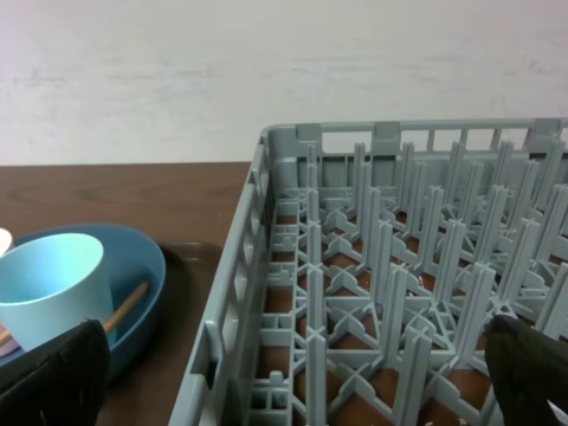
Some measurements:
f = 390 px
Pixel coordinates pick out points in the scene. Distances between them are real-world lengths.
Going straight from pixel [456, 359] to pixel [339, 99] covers 16 in.
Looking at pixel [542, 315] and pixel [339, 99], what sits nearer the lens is pixel [542, 315].
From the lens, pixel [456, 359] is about 10 in away.
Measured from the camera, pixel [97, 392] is 4 in away.
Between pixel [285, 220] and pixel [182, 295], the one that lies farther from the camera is pixel [285, 220].
